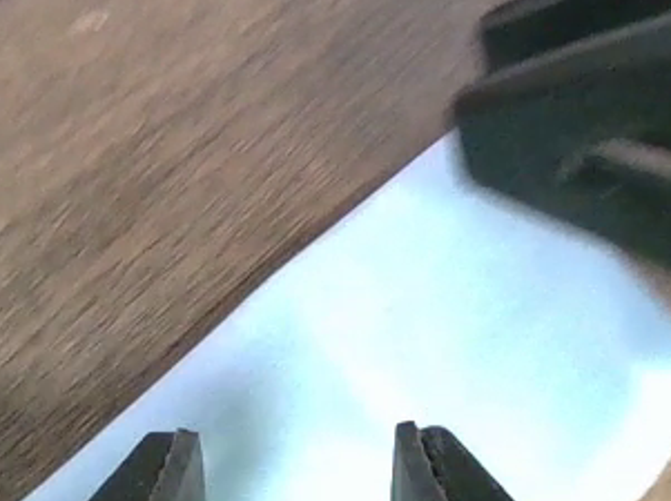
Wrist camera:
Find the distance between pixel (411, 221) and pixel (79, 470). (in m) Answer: Around 0.068 m.
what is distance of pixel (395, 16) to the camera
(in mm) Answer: 167 mm.
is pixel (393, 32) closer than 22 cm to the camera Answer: yes
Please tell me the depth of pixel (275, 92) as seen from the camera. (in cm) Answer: Maybe 15.0 cm.
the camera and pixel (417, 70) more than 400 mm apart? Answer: no
